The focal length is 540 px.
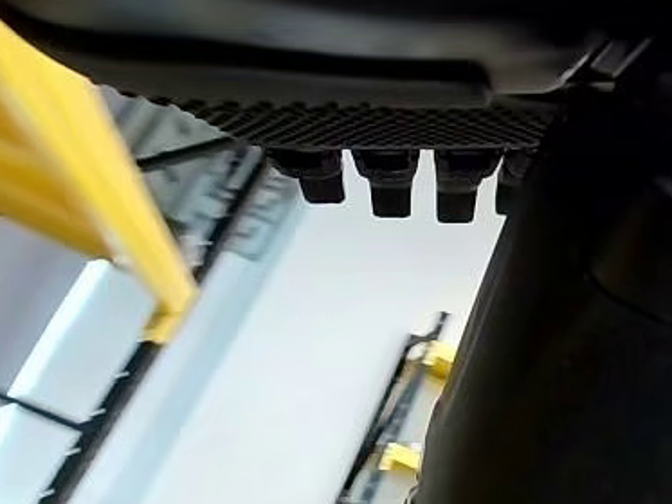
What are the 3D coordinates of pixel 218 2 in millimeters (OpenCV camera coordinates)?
(-12, -27, 63)

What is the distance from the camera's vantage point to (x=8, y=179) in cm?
63.2

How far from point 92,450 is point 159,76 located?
74.1cm

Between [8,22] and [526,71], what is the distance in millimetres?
61

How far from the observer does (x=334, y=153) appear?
0.111 metres

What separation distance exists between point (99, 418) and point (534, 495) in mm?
721

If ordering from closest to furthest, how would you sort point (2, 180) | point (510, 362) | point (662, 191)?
1. point (662, 191)
2. point (510, 362)
3. point (2, 180)

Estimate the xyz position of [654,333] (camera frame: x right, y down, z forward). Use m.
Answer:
(0.042, 0.011, 0.066)

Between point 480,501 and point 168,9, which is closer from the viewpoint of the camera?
point 168,9

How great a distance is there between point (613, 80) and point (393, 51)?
0.087 ft

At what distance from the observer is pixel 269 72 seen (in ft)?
0.228

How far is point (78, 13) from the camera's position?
67 millimetres

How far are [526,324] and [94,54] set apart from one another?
67 millimetres

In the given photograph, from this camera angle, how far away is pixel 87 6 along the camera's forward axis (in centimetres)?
6.6

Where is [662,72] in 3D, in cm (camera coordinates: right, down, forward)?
(3.7, -2.1, 5.7)

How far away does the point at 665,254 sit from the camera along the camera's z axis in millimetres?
62

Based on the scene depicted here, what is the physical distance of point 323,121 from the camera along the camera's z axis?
91 millimetres

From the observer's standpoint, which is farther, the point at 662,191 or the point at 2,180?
the point at 2,180

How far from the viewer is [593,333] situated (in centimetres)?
7.1

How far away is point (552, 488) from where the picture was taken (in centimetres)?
8.3

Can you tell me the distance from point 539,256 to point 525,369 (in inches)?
0.71

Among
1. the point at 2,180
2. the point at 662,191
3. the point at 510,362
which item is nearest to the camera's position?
the point at 662,191

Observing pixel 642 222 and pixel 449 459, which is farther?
pixel 449 459
